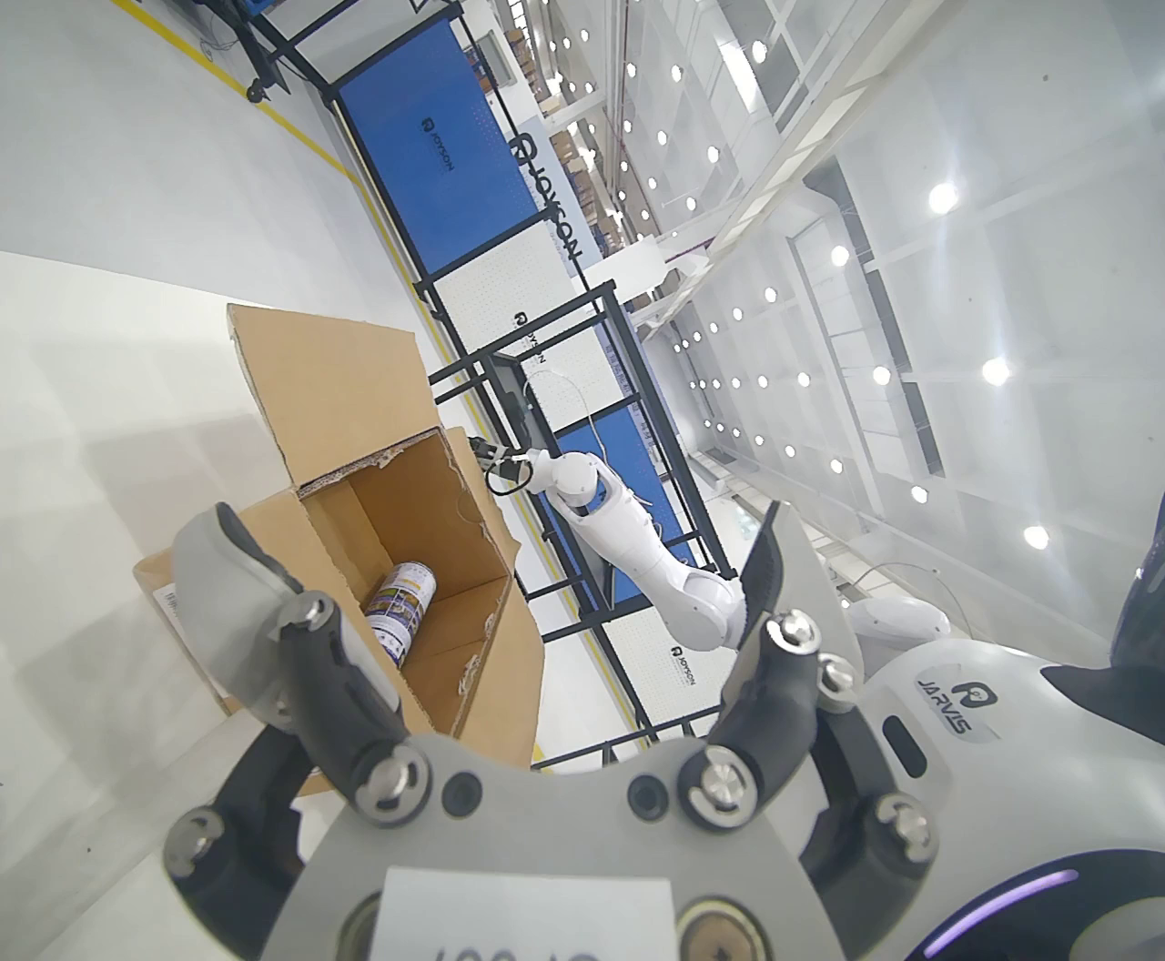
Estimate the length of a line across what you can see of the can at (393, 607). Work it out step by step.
Physical size ≈ 6.0 cm
Edges: (373, 598), (420, 619)
Apparent size = √((420 - 373)² + (619 - 598)²) = 51 px
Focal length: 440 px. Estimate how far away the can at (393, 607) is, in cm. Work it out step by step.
Depth = focal length × physical size / apparent size = 440 × 6.0 / 51 = 51.8 cm
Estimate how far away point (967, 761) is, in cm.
32.8
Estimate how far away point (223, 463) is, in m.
0.42
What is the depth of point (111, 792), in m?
0.24
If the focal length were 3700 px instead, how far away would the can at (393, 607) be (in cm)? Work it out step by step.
Depth = focal length × physical size / apparent size = 3700 × 6.0 / 51 = 435.3 cm
